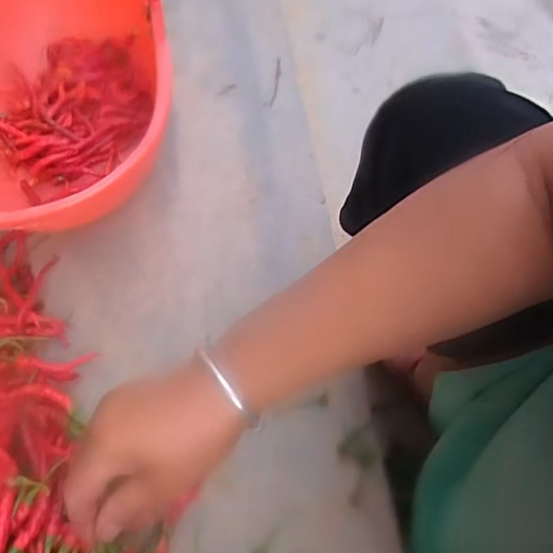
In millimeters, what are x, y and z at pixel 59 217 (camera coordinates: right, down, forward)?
(-229, -63, 587)

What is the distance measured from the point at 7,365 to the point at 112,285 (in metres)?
0.15

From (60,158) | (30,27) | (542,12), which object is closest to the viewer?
(60,158)

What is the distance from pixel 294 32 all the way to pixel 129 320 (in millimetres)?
632

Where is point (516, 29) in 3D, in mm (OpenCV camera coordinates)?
(511, -534, 1240)

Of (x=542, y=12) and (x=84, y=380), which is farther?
(x=542, y=12)

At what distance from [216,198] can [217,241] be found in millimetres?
66

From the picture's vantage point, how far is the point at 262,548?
58.5 cm

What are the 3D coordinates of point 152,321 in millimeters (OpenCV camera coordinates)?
(-151, 52, 692)

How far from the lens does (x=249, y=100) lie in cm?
87.9

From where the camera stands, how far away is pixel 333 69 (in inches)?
40.99

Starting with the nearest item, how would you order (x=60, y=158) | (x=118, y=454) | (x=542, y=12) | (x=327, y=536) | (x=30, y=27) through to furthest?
(x=118, y=454)
(x=327, y=536)
(x=60, y=158)
(x=30, y=27)
(x=542, y=12)

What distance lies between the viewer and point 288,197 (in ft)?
2.51

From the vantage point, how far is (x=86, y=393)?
0.64 meters

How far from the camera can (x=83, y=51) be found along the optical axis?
860mm

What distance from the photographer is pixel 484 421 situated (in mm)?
457

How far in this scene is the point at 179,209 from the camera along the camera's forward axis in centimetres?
76.9

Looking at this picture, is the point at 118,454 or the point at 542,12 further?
the point at 542,12

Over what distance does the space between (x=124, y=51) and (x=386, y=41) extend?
20.09 inches

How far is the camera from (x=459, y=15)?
1.24 metres

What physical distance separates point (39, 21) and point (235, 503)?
756 millimetres

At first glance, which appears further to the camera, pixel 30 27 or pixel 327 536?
pixel 30 27

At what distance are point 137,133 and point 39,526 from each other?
1.758 ft
